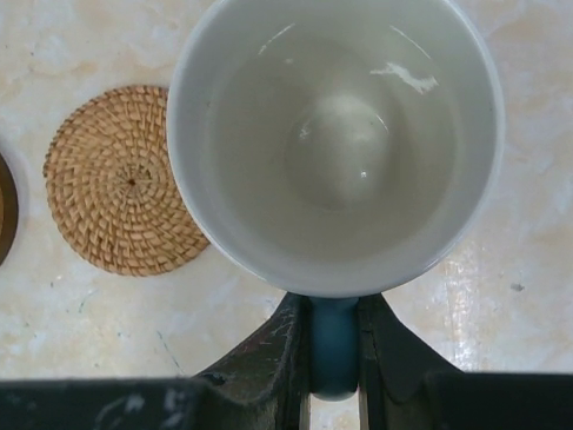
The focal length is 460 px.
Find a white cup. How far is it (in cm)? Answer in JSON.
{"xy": [392, 107], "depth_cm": 14.1}
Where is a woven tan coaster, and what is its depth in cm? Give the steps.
Location: (114, 202)
Endpoints: (94, 98), (141, 274)
Span in the image = sqrt((141 - 94)**2 + (274 - 98)**2) = 182 px
Real span ~ 10.3 cm
Depth = focal length * real span / span in the image = 460 * 10.3 / 182 = 26.0 cm
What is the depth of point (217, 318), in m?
0.262
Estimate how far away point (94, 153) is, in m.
0.257
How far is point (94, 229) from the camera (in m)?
0.258
